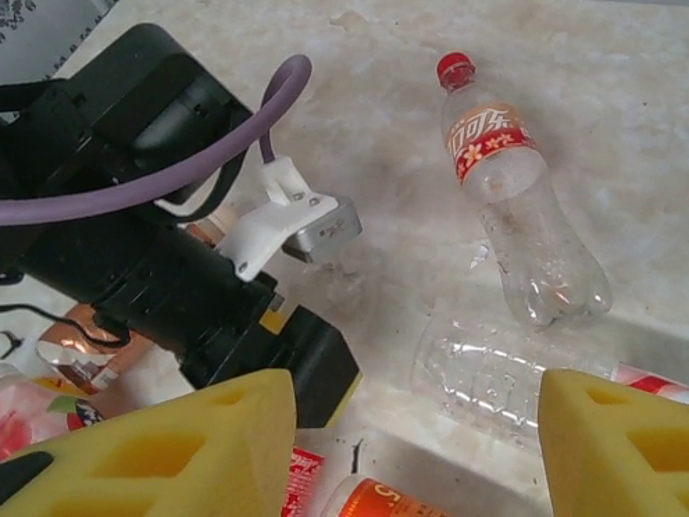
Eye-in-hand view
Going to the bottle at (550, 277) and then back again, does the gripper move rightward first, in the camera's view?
yes
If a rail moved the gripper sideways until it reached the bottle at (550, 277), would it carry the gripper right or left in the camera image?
right
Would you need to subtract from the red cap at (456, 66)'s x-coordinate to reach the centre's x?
yes
